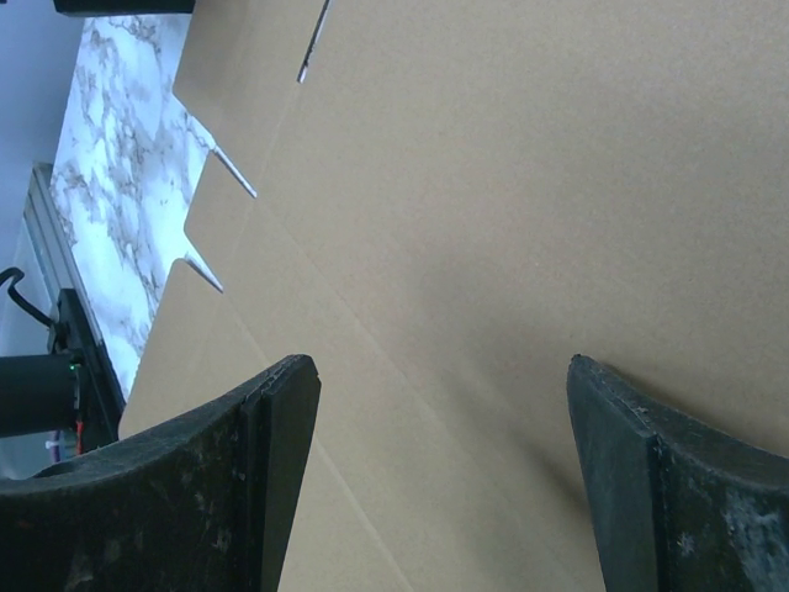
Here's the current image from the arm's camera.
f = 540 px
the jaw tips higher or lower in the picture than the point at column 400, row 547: Higher.
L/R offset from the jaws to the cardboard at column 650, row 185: Right by 5.7 centimeters.
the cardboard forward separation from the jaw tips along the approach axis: 3.4 centimeters.
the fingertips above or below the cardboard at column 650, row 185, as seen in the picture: Below.
